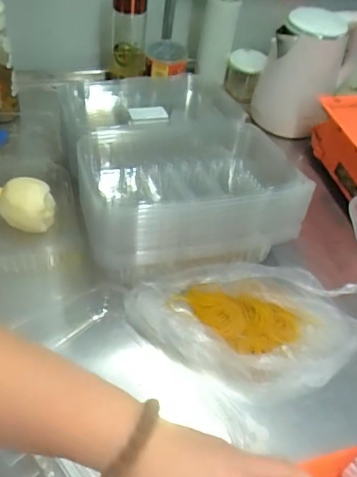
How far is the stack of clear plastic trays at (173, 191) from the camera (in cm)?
70.4
